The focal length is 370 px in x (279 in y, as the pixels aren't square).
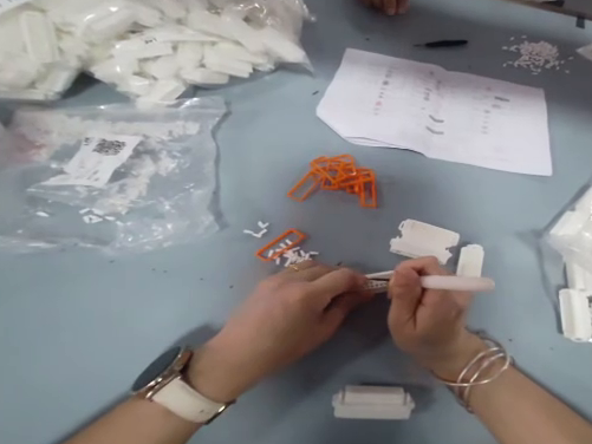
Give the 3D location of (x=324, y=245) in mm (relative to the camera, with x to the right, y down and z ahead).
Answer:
(29, 29, 369)

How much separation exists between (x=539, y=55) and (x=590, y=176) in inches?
11.82

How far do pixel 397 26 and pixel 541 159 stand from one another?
368mm

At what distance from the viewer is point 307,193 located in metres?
0.40

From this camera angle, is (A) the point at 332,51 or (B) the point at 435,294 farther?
(A) the point at 332,51

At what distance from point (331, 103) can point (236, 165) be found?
0.15 meters

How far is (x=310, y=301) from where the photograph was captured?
0.895ft

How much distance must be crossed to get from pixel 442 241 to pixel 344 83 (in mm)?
292

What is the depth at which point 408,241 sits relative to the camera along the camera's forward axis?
342mm

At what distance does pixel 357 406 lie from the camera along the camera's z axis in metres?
0.28

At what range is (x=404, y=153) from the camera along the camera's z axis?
409 millimetres

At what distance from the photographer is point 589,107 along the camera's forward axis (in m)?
0.44

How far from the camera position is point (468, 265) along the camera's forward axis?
1.073 feet

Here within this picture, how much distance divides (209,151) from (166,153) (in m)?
0.04

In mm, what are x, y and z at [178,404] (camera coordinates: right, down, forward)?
(-65, 143, 262)

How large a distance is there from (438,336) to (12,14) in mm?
510

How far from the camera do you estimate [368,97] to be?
441mm

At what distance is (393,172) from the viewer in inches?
15.82

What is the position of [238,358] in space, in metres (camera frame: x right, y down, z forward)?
(-0.034, 0.117, 0.273)
